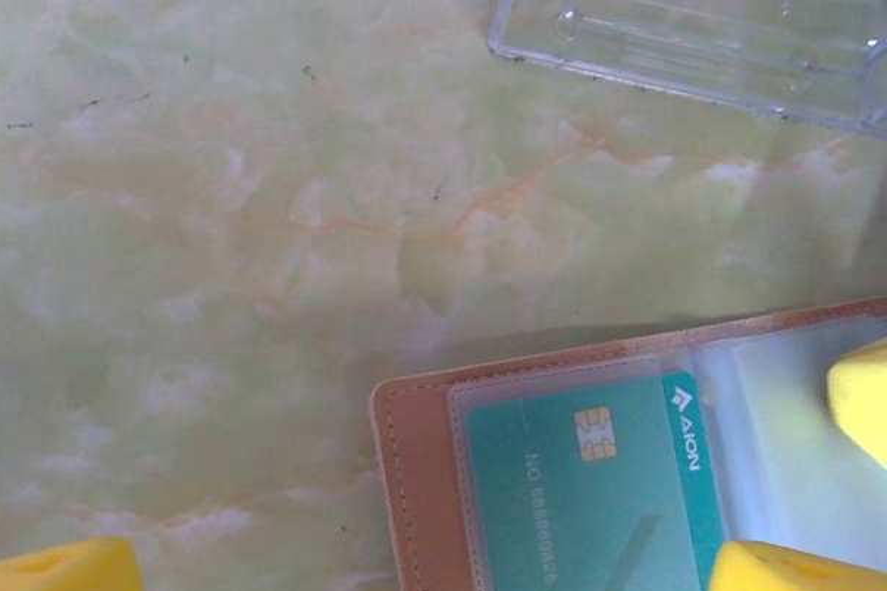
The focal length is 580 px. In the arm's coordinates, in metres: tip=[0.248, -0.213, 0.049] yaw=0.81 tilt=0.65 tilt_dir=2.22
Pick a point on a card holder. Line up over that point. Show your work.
Card holder: at (425, 432)
Spot straight below the gripper: (405, 505)
Gap right in the picture ~ 0.005 m
Gap up in the picture ~ 0.017 m
Picture right, in the arm's axes = (cos(yaw), sin(yaw)) = (cos(0.81), sin(0.81)) = (0.689, 0.724)
Picture up, in the arm's axes = (-sin(yaw), cos(yaw)) = (-0.724, 0.689)
Move = gap right * picture right + gap up * picture up = 0.005 * (0.689, 0.724) + 0.017 * (-0.724, 0.689) = (-0.009, 0.015) m
New position = tip + move = (0.248, -0.213) + (-0.009, 0.015) = (0.239, -0.198) m
Distance to move = sqrt((-0.009)**2 + 0.015**2) = 0.017 m
Lined up before moving (within 0.02 m)? 0.017 < 0.02, so yes
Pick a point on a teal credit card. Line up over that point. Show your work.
Teal credit card: at (598, 521)
Spot straight below the gripper: (405, 505)
Gap right in the picture ~ 0.042 m
Gap up in the picture ~ -0.002 m
Picture right, in the arm's axes = (cos(yaw), sin(yaw)) = (cos(0.81), sin(0.81)) = (0.689, 0.724)
Picture up, in the arm's axes = (-sin(yaw), cos(yaw)) = (-0.724, 0.689)
Move = gap right * picture right + gap up * picture up = 0.042 * (0.689, 0.724) + (-0.002) * (-0.724, 0.689) = (0.030, 0.029) m
New position = tip + move = (0.248, -0.213) + (0.030, 0.029) = (0.278, -0.184) m
Distance to move = sqrt(0.030**2 + 0.029**2) = 0.042 m
Lined up before moving (within 0.02 m)? 0.042 >= 0.02, so no
